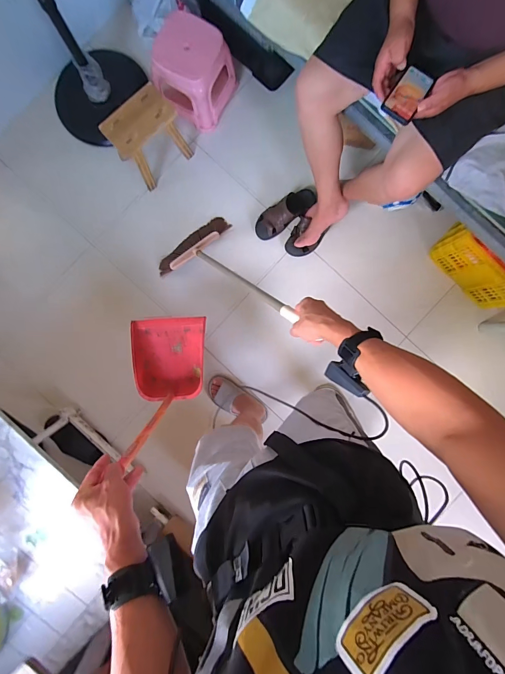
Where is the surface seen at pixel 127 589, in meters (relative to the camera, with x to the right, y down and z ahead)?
(-0.150, 0.303, 0.393)

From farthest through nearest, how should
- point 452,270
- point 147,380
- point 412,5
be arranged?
point 452,270
point 147,380
point 412,5

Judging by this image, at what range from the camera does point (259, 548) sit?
373 millimetres

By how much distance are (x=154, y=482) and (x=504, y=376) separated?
4.904ft

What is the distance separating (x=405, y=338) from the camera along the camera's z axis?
4.309 ft

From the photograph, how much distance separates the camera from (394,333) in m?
1.319

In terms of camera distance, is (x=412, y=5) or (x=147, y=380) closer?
(x=412, y=5)

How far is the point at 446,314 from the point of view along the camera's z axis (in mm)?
1410

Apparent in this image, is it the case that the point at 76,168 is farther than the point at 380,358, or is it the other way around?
the point at 76,168

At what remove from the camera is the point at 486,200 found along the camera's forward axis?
0.878m

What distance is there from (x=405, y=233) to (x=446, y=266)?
22.4 cm

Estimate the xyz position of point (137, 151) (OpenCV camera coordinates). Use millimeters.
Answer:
(-418, -673, 1183)

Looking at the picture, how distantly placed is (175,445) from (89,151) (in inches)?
50.63

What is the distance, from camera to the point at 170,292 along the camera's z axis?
1.333m

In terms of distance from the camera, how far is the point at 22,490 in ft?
2.739

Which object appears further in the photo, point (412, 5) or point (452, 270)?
point (452, 270)

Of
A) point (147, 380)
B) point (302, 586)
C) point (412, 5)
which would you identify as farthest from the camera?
point (147, 380)

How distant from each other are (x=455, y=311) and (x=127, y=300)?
1404 mm

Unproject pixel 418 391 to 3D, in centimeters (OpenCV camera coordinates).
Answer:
(18.8, 6.1, 37.0)

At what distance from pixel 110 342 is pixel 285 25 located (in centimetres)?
123.6

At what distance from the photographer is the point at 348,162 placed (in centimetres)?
139.3

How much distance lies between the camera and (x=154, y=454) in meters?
1.369

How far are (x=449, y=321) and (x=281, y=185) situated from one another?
917 mm
